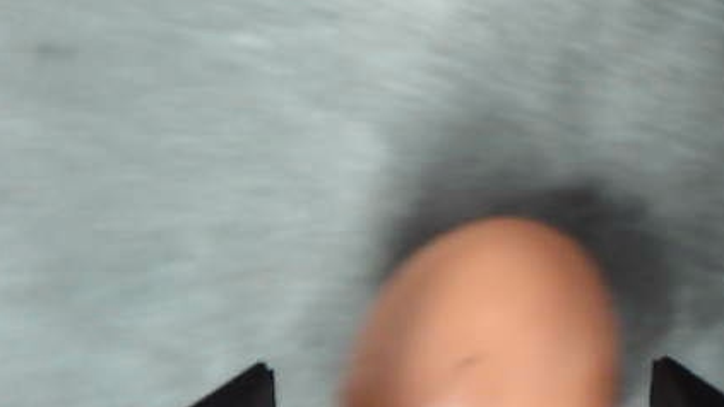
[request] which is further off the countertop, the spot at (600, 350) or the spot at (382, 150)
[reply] spot at (600, 350)
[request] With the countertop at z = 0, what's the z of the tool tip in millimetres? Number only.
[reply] 22
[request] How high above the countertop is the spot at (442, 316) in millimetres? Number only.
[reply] 33
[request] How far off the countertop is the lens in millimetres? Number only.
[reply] 146
